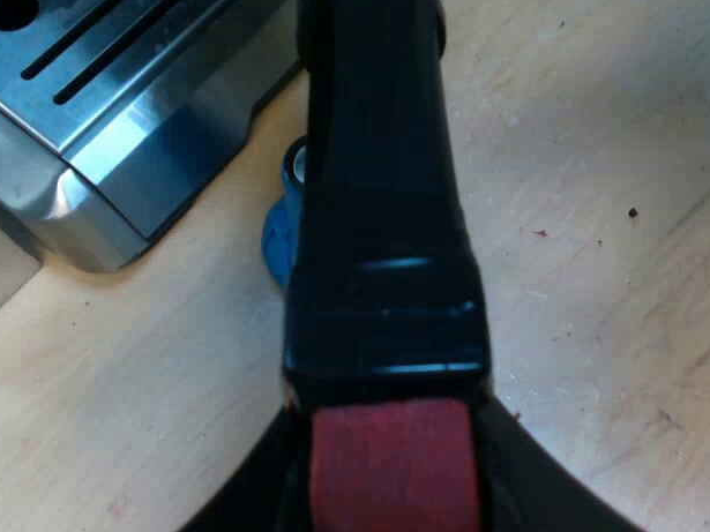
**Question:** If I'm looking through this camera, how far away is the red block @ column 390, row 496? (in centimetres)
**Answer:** approximately 8.2 cm

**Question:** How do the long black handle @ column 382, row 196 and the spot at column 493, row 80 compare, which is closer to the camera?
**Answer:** the long black handle @ column 382, row 196

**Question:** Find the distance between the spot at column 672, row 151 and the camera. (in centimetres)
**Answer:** approximately 29.7 cm

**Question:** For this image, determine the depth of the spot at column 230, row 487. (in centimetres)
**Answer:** approximately 8.5 cm

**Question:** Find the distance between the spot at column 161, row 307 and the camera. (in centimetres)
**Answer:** approximately 27.1 cm

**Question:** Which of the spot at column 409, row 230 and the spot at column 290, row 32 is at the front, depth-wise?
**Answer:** the spot at column 409, row 230

